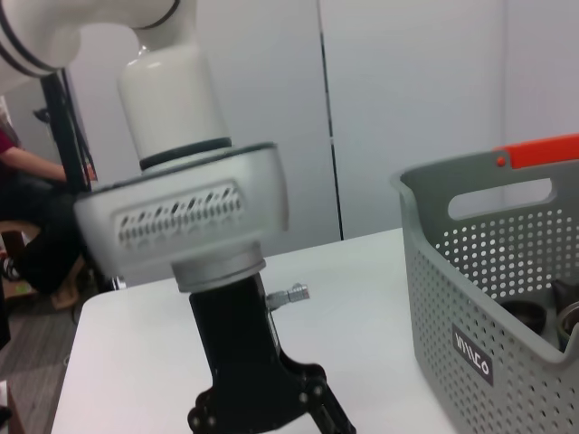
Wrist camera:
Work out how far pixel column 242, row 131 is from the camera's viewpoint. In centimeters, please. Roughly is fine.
The depth is 90 cm.
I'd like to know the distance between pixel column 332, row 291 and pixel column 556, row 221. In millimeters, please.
It's about 280 mm.
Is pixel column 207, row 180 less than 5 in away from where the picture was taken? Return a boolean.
false
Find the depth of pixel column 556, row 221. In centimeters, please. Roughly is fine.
Its depth is about 56 cm.
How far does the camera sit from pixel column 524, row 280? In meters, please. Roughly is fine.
The depth is 0.58 m.
